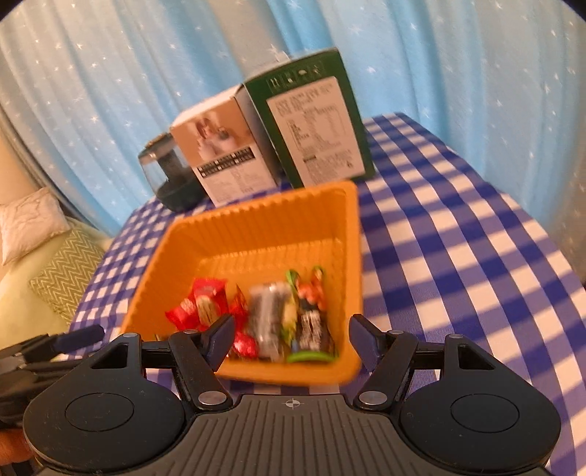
[request] What's the z-distance of the snacks seen at (255, 315) from the camera, in mm? Answer in JSON.
[reply] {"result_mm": 274}
[request] Is the surface at (395, 270) more in the foreground than the surface at (519, 303)? Answer in JSON.
[reply] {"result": false}
[request] Quick check: how far is the snacks seen at (255, 315) from the surface at (433, 259), in mm? Answer in JSON.
[reply] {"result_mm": 196}
[request] How do the surface at (408, 203) and the surface at (265, 171) compare, which is closer to the camera? Answer in JSON.
[reply] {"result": "surface at (408, 203)"}
[request] Work out how far the surface at (406, 125) is from the camera's viewpoint. Answer in mm. Answer in JSON.
[reply] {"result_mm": 486}
[request] Kindly provide the distance between the surface at (395, 270) and the surface at (406, 125). Answer in mm. Answer in JSON.
[reply] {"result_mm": 373}
[request] please estimate depth for the surface at (433, 259)
Answer in mm. Answer in JSON.
[reply] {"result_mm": 266}
[request] Range to the surface at (250, 372), in mm? Answer in JSON.
[reply] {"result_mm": 190}
